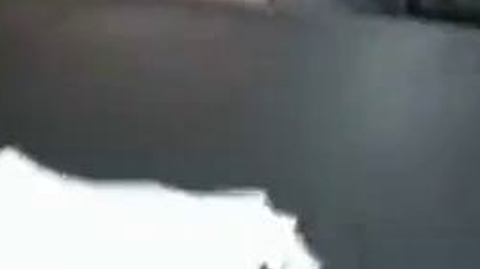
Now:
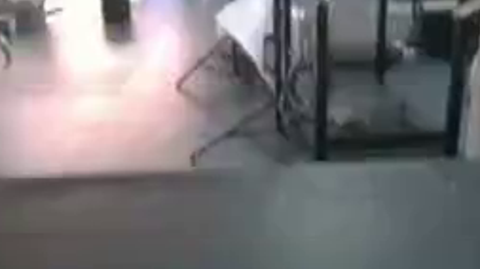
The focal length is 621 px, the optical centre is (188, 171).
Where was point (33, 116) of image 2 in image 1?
out of view
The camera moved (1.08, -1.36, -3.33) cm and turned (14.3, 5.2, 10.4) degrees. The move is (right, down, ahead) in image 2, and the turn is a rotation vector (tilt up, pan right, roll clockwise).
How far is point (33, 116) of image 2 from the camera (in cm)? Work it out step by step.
In image 1: out of view, so can't triangulate
Estimated depth ≈ 346.9 cm
